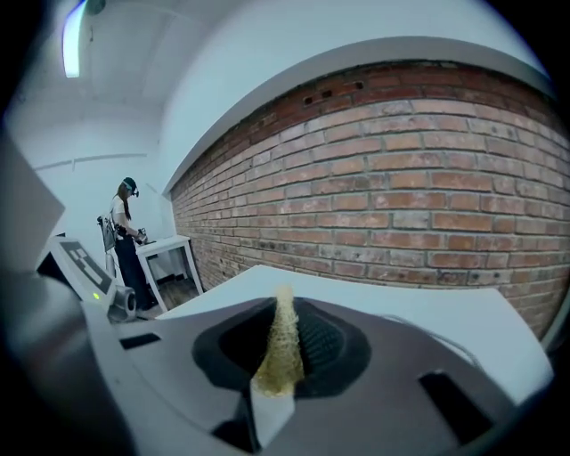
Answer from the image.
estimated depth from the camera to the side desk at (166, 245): 113.8 cm
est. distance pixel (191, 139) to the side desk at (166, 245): 109.3 cm
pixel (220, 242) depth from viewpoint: 91.0 cm
